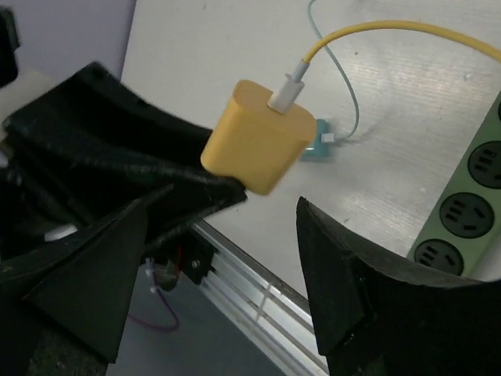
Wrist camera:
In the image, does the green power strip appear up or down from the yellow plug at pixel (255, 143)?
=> down
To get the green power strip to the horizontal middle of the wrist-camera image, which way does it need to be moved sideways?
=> left
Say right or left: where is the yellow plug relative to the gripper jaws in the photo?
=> right
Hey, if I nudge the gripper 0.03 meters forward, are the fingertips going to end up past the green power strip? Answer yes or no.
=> no
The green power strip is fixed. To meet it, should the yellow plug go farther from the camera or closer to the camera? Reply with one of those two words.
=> farther
